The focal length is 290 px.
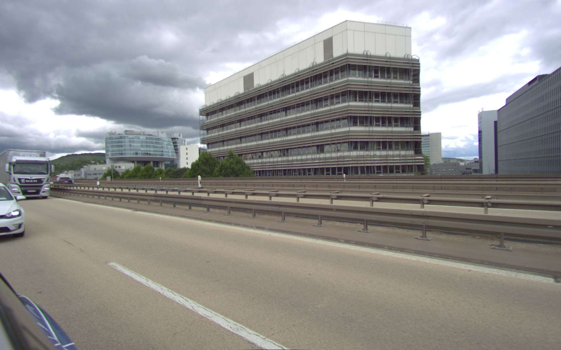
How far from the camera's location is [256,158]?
67.9 m

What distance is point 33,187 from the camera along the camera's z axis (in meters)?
23.9

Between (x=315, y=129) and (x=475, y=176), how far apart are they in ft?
128

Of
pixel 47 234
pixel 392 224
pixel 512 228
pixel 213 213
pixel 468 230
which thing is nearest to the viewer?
pixel 512 228

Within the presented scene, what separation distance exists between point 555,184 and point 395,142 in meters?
39.7

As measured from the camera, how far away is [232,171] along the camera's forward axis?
153 feet

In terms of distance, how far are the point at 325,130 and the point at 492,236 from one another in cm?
4981

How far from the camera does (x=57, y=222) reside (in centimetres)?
1055

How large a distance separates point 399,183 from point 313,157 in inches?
1439

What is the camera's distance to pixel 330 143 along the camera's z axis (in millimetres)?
52034

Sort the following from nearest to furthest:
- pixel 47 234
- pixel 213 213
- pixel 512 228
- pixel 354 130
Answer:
pixel 512 228, pixel 47 234, pixel 213 213, pixel 354 130

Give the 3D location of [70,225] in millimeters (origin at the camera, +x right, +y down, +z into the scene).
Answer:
(-6981, 1690, 9888)

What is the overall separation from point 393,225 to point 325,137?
46.5 m

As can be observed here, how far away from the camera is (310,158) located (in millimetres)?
56556

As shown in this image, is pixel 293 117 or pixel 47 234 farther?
pixel 293 117

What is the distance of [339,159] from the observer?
50.7m

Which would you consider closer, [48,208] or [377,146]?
[48,208]

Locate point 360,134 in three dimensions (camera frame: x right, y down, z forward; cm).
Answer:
(1431, -652, 4952)

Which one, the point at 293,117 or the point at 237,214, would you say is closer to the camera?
the point at 237,214

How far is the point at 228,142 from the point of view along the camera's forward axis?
77.9 metres

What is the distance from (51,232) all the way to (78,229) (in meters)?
0.67

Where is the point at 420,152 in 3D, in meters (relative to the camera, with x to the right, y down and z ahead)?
(28.17, -4.03, 56.76)

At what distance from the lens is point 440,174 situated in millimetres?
19686
